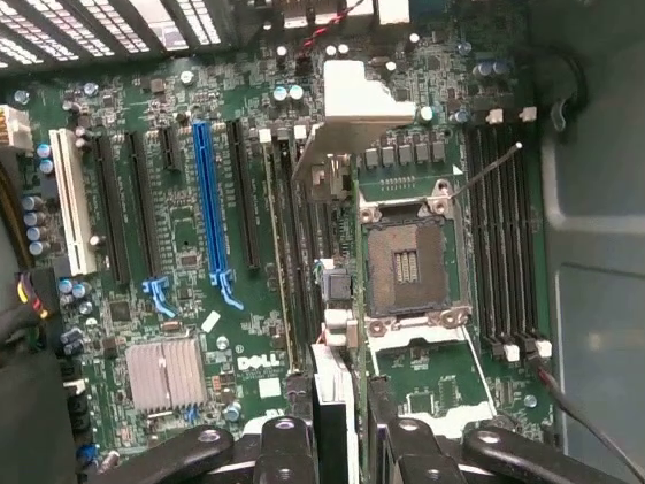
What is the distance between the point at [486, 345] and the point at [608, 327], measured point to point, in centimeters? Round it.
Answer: 7 centimeters
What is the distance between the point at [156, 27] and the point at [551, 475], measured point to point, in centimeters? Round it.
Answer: 25 centimeters
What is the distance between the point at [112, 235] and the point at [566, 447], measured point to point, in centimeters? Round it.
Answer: 32 centimeters
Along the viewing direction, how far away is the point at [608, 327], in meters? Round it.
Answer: 0.24 meters
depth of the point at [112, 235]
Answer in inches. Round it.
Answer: 11 inches
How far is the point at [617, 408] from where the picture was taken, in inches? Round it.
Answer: 9 inches
